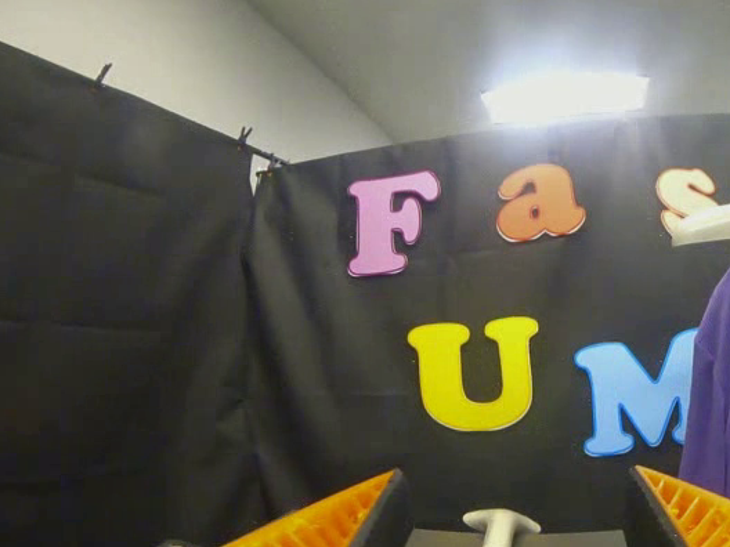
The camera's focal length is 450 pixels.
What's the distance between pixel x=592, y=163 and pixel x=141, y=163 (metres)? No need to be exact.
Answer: approx 1.17 metres
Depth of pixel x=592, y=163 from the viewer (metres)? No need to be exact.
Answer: Looks like 1.07 metres.
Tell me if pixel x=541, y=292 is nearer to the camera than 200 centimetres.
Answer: yes
